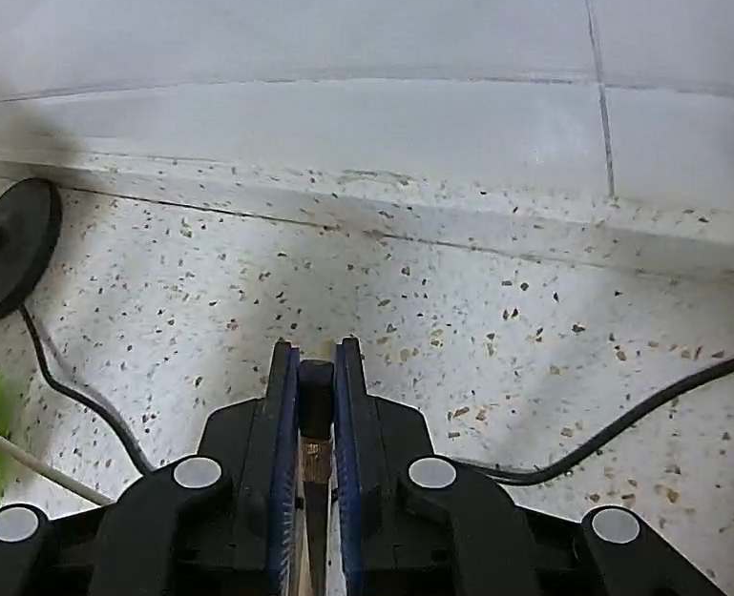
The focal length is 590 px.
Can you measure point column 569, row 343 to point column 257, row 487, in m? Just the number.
0.240
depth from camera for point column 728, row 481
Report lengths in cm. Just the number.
23.1
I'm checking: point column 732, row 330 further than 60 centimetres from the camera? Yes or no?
no
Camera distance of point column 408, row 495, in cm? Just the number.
8.1
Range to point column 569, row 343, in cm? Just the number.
29.0
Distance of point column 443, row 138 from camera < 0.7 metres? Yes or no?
yes
